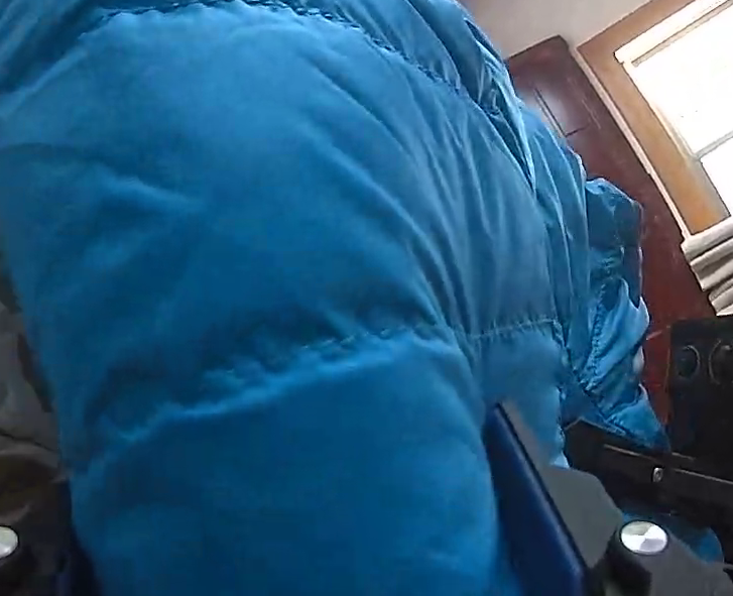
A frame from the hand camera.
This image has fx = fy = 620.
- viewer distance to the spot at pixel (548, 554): 8.0 centimeters
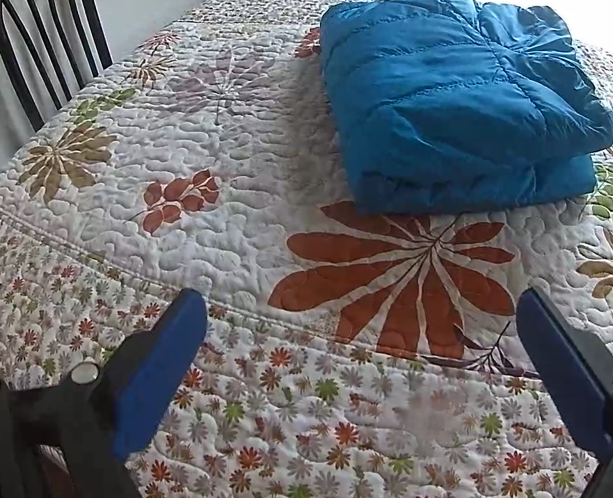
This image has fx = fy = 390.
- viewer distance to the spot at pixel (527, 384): 21.0 centimeters
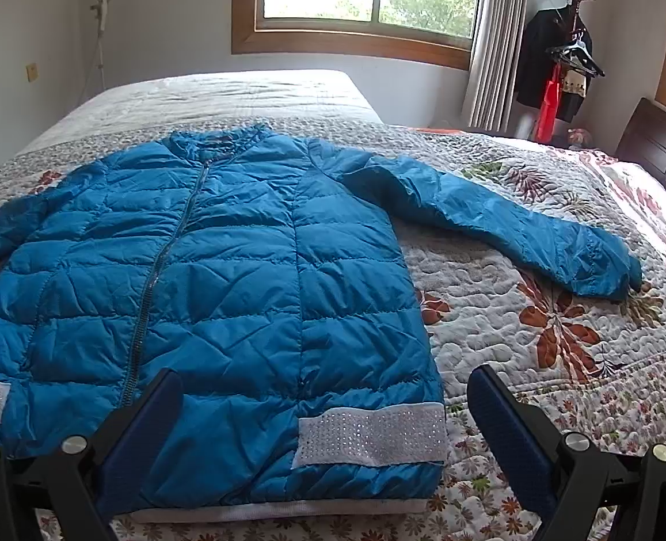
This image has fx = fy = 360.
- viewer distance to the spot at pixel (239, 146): 53.6 centimeters
